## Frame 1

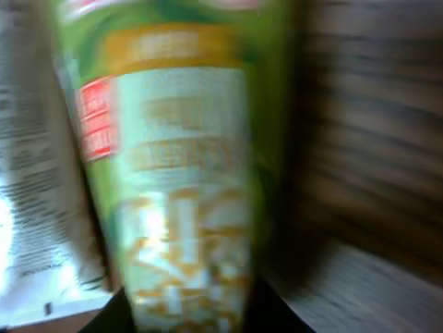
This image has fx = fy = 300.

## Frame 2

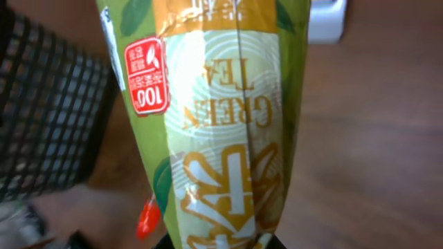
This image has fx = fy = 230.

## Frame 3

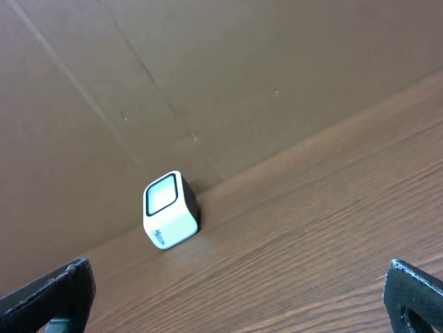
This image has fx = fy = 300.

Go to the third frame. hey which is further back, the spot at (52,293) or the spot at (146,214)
the spot at (146,214)
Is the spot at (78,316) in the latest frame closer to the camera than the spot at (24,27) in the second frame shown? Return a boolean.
true
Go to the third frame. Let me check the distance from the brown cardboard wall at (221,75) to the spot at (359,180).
32 cm
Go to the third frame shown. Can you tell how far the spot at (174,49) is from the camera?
57 cm
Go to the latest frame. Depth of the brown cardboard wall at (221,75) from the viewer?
58 cm
